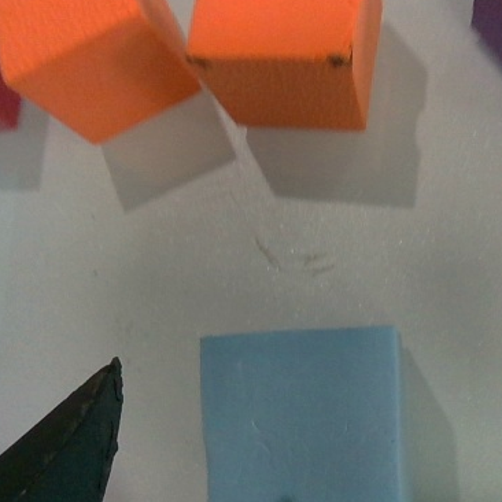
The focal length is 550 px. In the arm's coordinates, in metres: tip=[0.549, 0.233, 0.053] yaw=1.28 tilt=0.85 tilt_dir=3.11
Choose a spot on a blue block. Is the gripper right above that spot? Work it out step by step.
Blue block: at (305, 442)
Spot straight below the gripper: (363, 385)
Error right in the picture ~ -0.016 m
Error up in the picture ~ -0.015 m
Picture right, in the arm's axes = (cos(yaw), sin(yaw)) = (cos(1.28), sin(1.28)) = (0.287, 0.958)
Picture up, in the arm's axes = (-sin(yaw), cos(yaw)) = (-0.958, 0.287)
Move = error right * picture right + error up * picture up = -0.016 * (0.287, 0.958) + (-0.015) * (-0.958, 0.287) = (0.010, -0.020) m
Goal = tip + move = (0.549, 0.233) + (0.010, -0.020) = (0.559, 0.213) m
Distance to move = sqrt(0.010**2 + (-0.020)**2) = 0.022 m
Lined up (within 0.02 m)? 0.022 >= 0.02, so no
